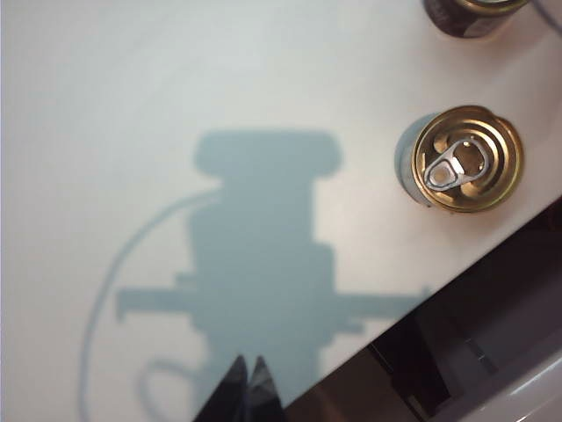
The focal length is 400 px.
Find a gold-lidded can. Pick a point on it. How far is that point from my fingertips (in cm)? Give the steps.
Where the fingertips would meet: pixel (249, 372), depth ≈ 9.5 cm
Gold-lidded can: pixel (461, 162), depth ≈ 20.4 cm
Forward = object depth - fingertip depth = 20.4 - 9.5 = 10.9 cm
Right of the fingertips ≈ 9.7 cm
Down from the fingertips ≈ -6.3 cm
Straight-line distance = sqrt(forward^2 + right^2 + down^2) = sqrt(10.9^2 + 9.7^2 + (-6.3)^2) = 15.9 cm
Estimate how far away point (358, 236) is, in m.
0.244
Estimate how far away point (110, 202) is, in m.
0.258
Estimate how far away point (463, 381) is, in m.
0.508
